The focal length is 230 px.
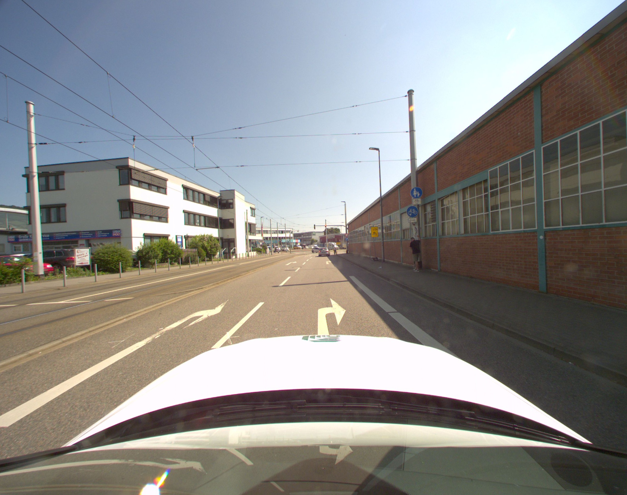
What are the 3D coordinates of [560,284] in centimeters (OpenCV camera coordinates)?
(553, 85, 535)

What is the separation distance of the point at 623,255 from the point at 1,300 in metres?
17.1

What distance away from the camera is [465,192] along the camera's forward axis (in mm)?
9051

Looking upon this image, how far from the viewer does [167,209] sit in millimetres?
29078

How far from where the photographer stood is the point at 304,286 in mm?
9161

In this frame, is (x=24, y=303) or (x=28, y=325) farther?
(x=24, y=303)

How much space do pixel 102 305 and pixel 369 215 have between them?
2272 centimetres

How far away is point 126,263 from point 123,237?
990 cm

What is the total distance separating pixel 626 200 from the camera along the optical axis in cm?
413

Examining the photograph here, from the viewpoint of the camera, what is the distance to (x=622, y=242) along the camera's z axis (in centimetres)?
423

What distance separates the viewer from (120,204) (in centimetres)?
2414

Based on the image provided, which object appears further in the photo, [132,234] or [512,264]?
[132,234]

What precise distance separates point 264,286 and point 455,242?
787 centimetres

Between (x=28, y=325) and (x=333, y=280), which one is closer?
(x=28, y=325)

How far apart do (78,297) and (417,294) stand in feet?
36.7

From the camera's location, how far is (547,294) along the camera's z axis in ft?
18.2

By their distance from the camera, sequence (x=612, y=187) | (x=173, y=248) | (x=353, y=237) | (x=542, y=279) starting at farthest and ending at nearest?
(x=353, y=237)
(x=173, y=248)
(x=542, y=279)
(x=612, y=187)

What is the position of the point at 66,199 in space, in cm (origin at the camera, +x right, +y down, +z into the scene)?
(-2693, -498, 2514)

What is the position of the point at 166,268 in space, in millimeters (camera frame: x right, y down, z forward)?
(-14196, 2040, 21942)

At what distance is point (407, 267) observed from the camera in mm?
13278

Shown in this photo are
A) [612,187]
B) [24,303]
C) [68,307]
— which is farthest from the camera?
[24,303]

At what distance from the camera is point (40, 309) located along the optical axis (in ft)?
21.1

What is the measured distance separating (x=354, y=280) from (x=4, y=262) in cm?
1663
